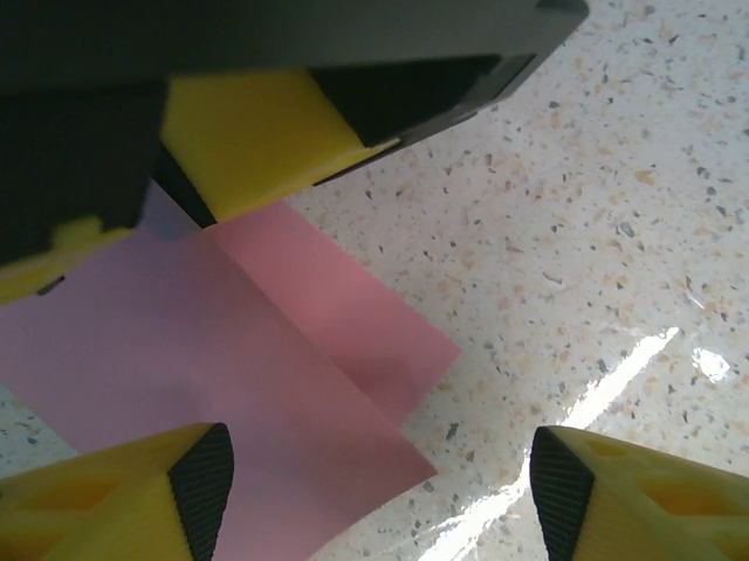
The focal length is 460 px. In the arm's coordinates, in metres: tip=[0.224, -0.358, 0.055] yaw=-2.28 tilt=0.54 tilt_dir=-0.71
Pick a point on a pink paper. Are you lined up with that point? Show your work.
Pink paper: pixel (389, 350)
Where the gripper would land: (381, 404)
Error right in the picture ≈ 0.002 m
Error up in the picture ≈ 0.016 m
Picture right, in the arm's axes = (cos(yaw), sin(yaw)) = (cos(-2.28), sin(-2.28)) = (-0.651, -0.759)
Picture up, in the arm's axes = (-sin(yaw), cos(yaw)) = (0.759, -0.651)
Move = error right × picture right + error up × picture up = 0.002 × (-0.651, -0.759) + 0.016 × (0.759, -0.651) = (0.011, -0.012) m
New position = tip + move = (0.224, -0.358) + (0.011, -0.012) = (0.235, -0.370) m
Length of the move = √(0.011² + (-0.012)²) = 0.016 m
Lined up (within 0.02 m)? 0.016 < 0.02, so yes
